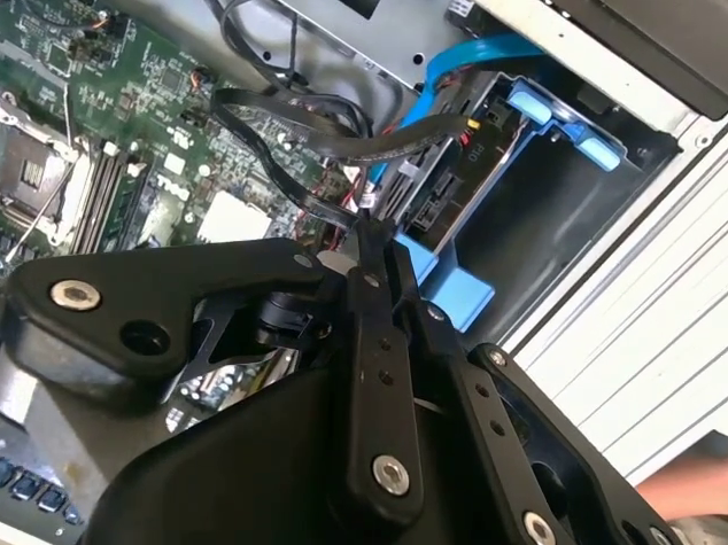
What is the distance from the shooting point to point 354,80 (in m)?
0.308

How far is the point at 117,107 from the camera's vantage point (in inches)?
12.76

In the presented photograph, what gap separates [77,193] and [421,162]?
0.935ft

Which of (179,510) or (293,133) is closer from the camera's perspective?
(179,510)

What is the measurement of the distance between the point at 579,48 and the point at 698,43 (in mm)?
35

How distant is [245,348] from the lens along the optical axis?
105 millimetres

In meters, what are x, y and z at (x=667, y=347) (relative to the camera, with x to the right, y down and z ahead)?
(0.249, 0.061, 0.370)

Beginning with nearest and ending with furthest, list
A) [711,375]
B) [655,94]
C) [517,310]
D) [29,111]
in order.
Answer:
1. [655,94]
2. [517,310]
3. [29,111]
4. [711,375]

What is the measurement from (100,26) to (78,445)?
33.4 cm

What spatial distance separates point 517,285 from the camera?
22.0cm

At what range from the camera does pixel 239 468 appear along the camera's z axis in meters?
0.064

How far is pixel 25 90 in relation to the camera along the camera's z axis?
12.84 inches

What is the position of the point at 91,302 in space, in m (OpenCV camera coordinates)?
(-0.043, 0.005, 0.070)

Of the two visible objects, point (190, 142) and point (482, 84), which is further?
point (190, 142)

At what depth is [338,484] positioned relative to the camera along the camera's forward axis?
0.208 feet

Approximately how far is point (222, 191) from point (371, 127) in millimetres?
120

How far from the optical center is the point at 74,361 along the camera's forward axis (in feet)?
0.211

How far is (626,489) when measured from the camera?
0.287 feet

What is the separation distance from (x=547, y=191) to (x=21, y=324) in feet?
0.789

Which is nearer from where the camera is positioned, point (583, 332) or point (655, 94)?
point (655, 94)

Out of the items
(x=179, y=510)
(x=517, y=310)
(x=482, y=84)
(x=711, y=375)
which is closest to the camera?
(x=179, y=510)

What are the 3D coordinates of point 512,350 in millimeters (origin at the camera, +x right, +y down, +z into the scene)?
(66, 34, 201)

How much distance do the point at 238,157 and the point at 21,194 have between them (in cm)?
18.8
